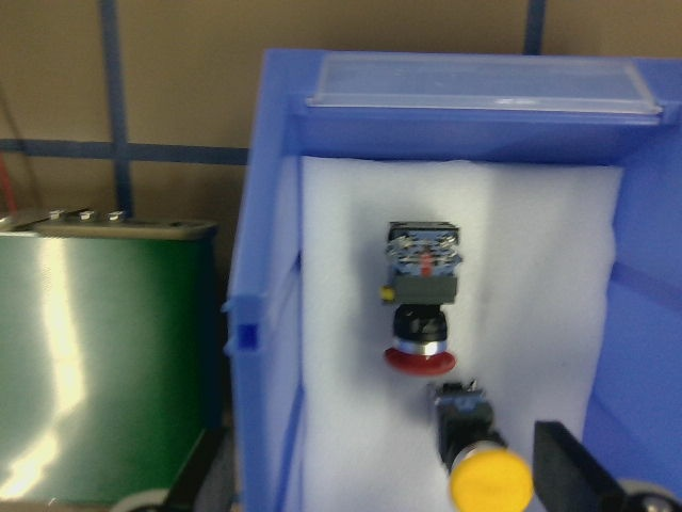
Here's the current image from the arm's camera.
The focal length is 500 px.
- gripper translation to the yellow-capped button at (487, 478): right by 5.3cm, down by 4.9cm, forward by 5.8cm
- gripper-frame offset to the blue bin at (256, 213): left by 4.4cm, up by 7.0cm, forward by 3.3cm
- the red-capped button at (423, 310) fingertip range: 10.5cm
